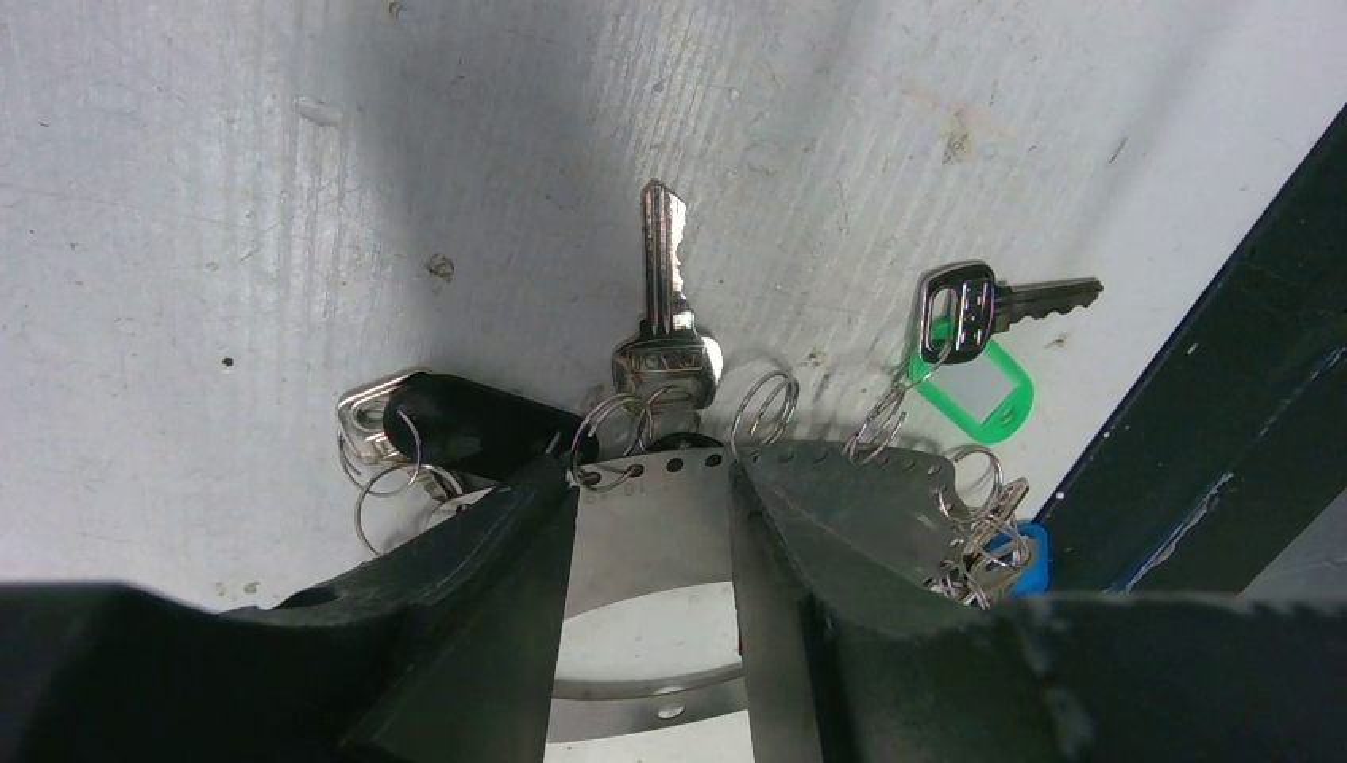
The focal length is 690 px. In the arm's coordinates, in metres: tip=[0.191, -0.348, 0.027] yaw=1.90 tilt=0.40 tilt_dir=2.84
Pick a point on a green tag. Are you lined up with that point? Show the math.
Green tag: pixel (979, 390)
Where the gripper would land: (634, 432)
Offset right in the picture ~ 0.096 m
Offset up in the picture ~ -0.004 m
Picture right, in the arm's axes = (cos(yaw), sin(yaw)) = (cos(1.90), sin(1.90)) = (-0.323, 0.946)
Picture up, in the arm's axes = (-sin(yaw), cos(yaw)) = (-0.946, -0.323)
Move = offset right * picture right + offset up * picture up = 0.096 * (-0.323, 0.946) + (-0.004) * (-0.946, -0.323) = (-0.027, 0.092) m
Goal = tip + move = (0.191, -0.348) + (-0.027, 0.092) = (0.164, -0.256) m
Distance to move = sqrt((-0.027)**2 + 0.092**2) = 0.096 m
Lined up (within 0.02 m)? 0.096 >= 0.02, so no
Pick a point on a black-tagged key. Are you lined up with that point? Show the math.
Black-tagged key: pixel (488, 429)
Where the gripper would land: (634, 432)
Offset right in the picture ~ -0.032 m
Offset up in the picture ~ 0.007 m
Picture right, in the arm's axes = (cos(yaw), sin(yaw)) = (cos(1.90), sin(1.90)) = (-0.323, 0.946)
Picture up, in the arm's axes = (-sin(yaw), cos(yaw)) = (-0.946, -0.323)
Move = offset right * picture right + offset up * picture up = -0.032 * (-0.323, 0.946) + 0.007 * (-0.946, -0.323) = (0.004, -0.033) m
Goal = tip + move = (0.191, -0.348) + (0.004, -0.033) = (0.195, -0.381) m
Distance to move = sqrt(0.004**2 + (-0.033)**2) = 0.033 m
Lined up (within 0.02 m)? 0.033 >= 0.02, so no
